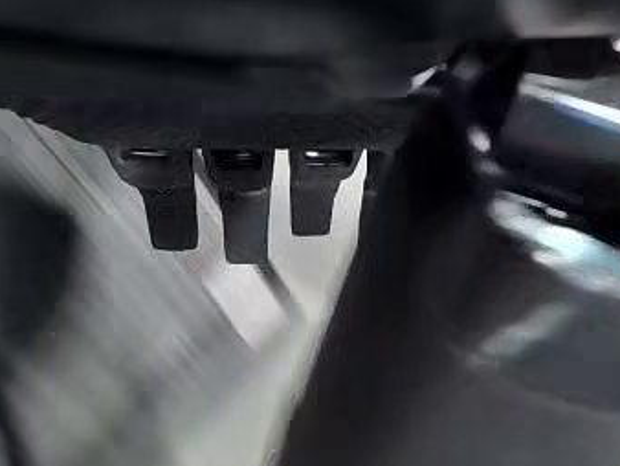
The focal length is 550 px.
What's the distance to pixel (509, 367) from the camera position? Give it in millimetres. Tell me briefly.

Pixel (509, 367) has a depth from the camera of 75 mm.

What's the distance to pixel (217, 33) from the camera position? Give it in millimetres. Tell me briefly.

Pixel (217, 33) has a depth from the camera of 60 mm.

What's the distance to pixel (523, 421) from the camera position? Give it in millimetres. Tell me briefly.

Pixel (523, 421) has a depth from the camera of 79 mm.

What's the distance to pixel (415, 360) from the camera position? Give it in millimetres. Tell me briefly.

Pixel (415, 360) has a depth from the camera of 80 mm.

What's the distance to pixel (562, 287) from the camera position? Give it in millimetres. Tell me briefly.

Pixel (562, 287) has a depth from the camera of 64 mm.

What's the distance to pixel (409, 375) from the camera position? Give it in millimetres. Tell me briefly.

Pixel (409, 375) has a depth from the camera of 81 mm.

